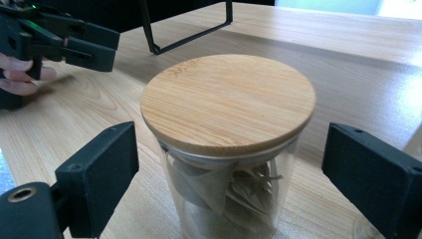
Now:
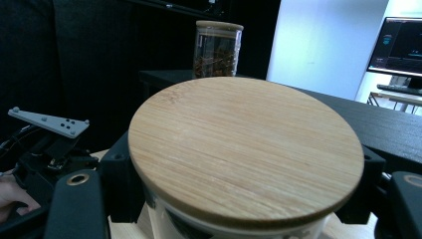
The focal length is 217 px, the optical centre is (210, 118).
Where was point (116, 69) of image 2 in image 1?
out of view
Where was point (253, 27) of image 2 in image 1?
out of view
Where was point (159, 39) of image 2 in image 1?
out of view
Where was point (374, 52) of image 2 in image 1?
out of view
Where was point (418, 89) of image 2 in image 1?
out of view
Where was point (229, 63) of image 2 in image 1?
out of view
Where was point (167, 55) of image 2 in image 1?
out of view
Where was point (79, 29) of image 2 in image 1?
out of view
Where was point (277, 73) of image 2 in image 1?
out of view
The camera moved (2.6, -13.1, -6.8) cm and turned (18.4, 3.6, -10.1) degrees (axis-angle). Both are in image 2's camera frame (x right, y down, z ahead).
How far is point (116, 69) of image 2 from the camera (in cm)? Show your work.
Match in image 1: out of view, so can't triangulate
Estimated depth ≈ 120.6 cm
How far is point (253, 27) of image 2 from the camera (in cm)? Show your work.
Match in image 1: out of view, so can't triangulate
Estimated depth ≈ 159.1 cm
